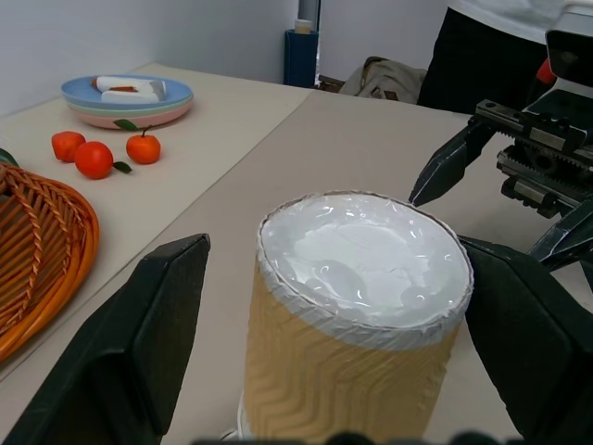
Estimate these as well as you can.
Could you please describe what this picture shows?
A cup with a ridged tan side and a shiny white top sits between dark gripper fingers above a pale table, with a wicker basket, small red and orange fruit-like items, stacked plates and another robotic gripper around it.
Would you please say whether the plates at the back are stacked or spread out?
The plates are stacked.
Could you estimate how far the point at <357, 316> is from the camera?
7.4 cm
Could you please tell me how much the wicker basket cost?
I'm afraid the photo can't tell me what the basket cost.
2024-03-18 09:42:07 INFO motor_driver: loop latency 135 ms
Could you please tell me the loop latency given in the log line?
135 ms
